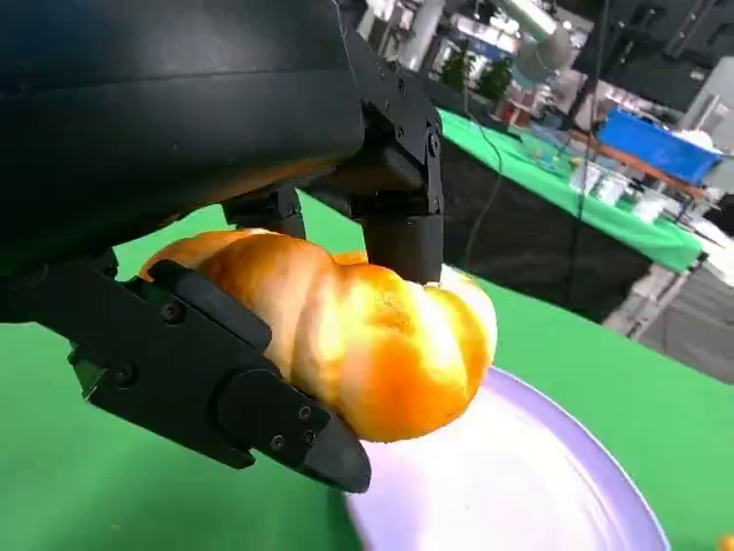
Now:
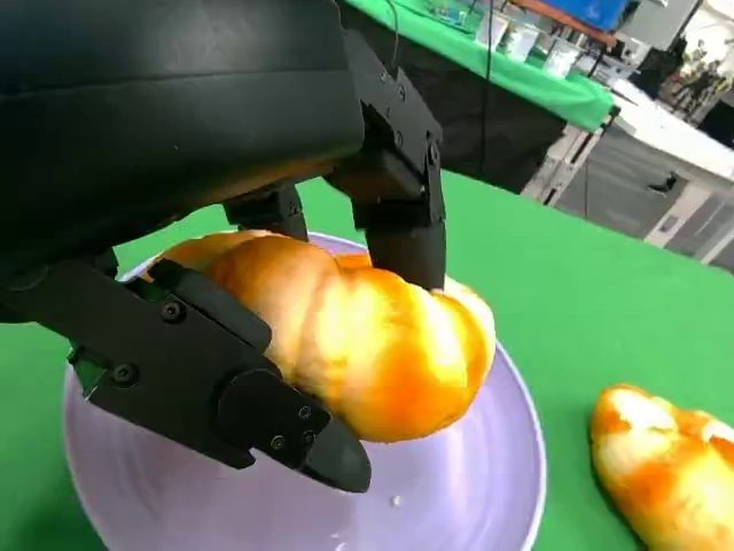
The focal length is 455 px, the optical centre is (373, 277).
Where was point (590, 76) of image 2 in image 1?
[677, 222]
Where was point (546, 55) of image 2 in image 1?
[635, 202]
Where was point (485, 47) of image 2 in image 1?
[579, 191]
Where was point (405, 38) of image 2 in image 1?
[507, 179]
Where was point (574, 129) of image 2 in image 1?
[660, 268]
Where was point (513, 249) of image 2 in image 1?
[618, 386]
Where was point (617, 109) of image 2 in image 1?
[705, 255]
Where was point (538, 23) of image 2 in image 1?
[627, 174]
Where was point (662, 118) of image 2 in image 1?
out of view
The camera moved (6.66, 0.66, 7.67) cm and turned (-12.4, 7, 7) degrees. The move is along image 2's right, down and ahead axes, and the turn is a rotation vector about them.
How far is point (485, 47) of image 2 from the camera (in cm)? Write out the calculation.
In image 1: (579, 191)
Lens distortion: small
With the camera's turn undone = (579, 191) rotated by (12.4, -7, -7) degrees = (509, 67)
Disparity in x = 509 - 485 = 24 px
Pixels from centre = 509 - 373 = 136 px
Depth = (focal length * move right - pixels from centre * move ahead) / disparity = (455 * 6.66 - 136 * 7.67) / 24 = (3030.3 - 1043.12) / 24 = 1987.18 / 24 = 82.8 cm
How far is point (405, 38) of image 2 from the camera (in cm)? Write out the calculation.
In image 1: (507, 179)
Lens distortion: small
With the camera's turn undone = (507, 179) rotated by (12.4, -7, -7) degrees = (437, 60)
Disparity in x = 437 - 405 = 32 px
Pixels from centre = 437 - 373 = 64 px
Depth = (focal length * move right - pixels from centre * move ahead) / disparity = (455 * 6.66 - 64 * 7.67) / 32 = (3030.3 - 490.88) / 32 = 2539.42 / 32 = 79.4 cm
